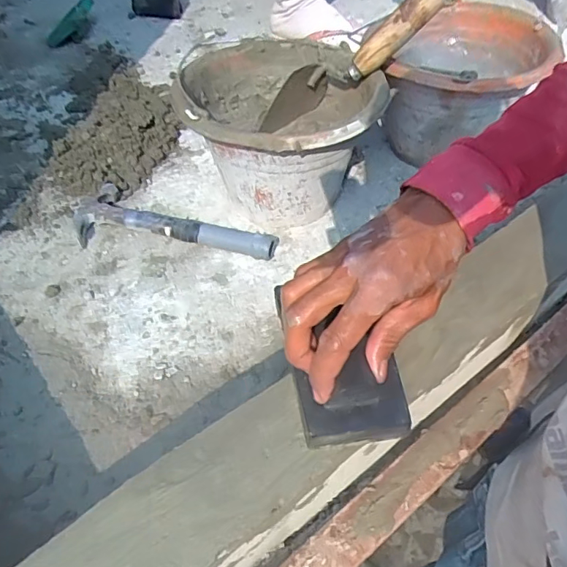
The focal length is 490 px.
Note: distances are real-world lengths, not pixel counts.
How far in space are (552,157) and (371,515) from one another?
0.286m

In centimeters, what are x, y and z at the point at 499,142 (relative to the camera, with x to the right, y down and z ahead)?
(15.1, -9.8, 34.1)

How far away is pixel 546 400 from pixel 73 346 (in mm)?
488

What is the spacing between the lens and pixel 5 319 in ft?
1.830

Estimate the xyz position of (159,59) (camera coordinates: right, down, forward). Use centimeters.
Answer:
(-25.3, -45.8, 103.3)

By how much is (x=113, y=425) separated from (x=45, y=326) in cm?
16.0

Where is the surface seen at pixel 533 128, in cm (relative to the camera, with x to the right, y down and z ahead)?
(17.3, -10.6, 33.7)

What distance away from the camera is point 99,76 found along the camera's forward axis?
3.116 ft

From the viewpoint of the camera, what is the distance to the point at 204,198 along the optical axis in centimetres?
71.4

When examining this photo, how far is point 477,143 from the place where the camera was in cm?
34.5

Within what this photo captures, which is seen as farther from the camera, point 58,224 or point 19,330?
point 58,224

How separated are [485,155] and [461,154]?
0.053 feet

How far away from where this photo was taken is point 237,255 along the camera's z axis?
0.624m

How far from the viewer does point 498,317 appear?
408 millimetres

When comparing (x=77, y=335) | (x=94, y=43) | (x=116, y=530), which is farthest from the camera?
(x=94, y=43)

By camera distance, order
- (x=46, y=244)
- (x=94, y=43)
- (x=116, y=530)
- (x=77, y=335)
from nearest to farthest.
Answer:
(x=116, y=530), (x=77, y=335), (x=46, y=244), (x=94, y=43)

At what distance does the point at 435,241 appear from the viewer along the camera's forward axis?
0.320 metres

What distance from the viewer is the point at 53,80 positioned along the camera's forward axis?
975 mm

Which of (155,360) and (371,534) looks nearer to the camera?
(371,534)

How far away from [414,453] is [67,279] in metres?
0.452

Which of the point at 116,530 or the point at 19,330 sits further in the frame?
the point at 19,330

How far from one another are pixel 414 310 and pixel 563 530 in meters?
0.172

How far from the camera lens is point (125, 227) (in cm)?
65.7
